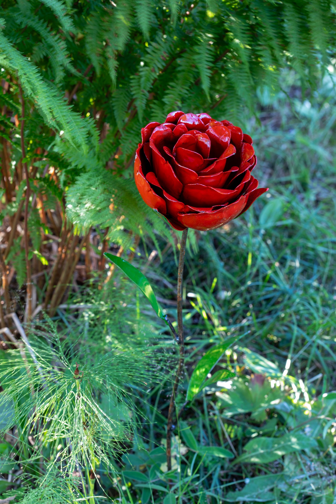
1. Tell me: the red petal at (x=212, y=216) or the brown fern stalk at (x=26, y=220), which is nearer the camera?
The red petal
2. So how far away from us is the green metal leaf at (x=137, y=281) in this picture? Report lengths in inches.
23.3 inches
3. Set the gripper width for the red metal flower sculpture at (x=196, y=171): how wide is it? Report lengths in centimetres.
13.3 centimetres
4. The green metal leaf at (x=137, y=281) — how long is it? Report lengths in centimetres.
9.9 centimetres
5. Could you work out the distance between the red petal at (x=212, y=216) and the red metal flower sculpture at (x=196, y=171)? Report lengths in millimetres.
57 millimetres
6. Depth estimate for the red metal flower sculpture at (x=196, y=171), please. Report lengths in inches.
21.5 inches
